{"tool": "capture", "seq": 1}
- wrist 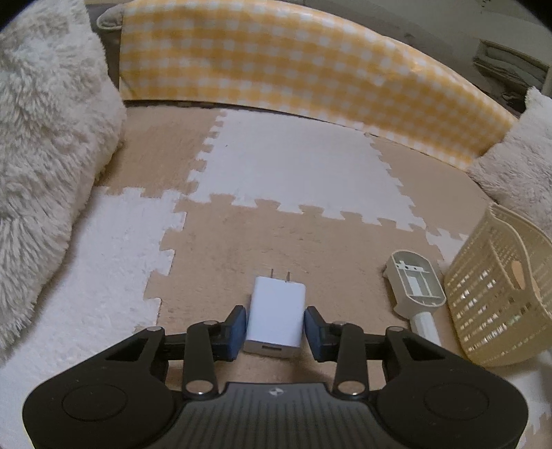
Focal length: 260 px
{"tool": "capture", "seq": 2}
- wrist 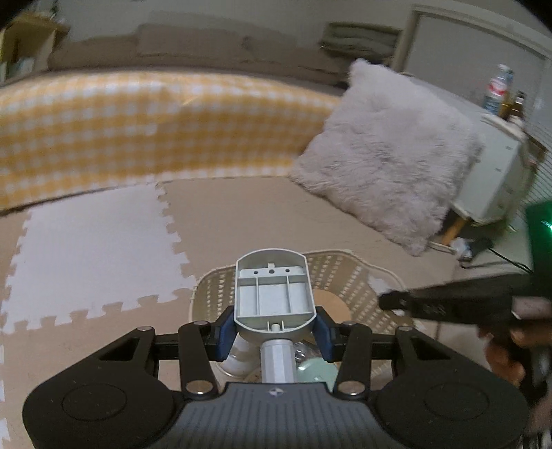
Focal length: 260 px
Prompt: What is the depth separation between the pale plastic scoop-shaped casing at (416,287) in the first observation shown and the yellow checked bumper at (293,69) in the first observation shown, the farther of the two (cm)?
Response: 17.0 centimetres

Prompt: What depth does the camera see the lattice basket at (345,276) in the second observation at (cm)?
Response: 29.5 centimetres

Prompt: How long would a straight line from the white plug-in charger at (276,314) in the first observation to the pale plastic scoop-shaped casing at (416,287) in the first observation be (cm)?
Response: 13.9 centimetres

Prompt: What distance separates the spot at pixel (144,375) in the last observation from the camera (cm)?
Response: 6.0 centimetres

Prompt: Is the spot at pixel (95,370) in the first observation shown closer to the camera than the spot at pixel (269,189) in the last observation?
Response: yes

